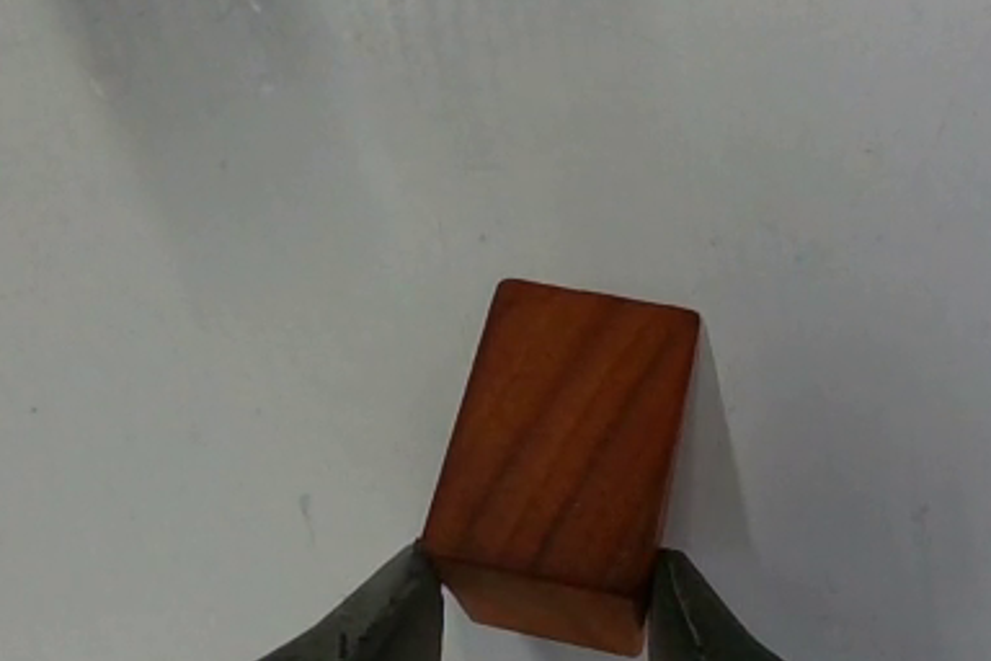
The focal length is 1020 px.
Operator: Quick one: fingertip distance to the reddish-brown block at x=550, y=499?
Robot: 18 mm
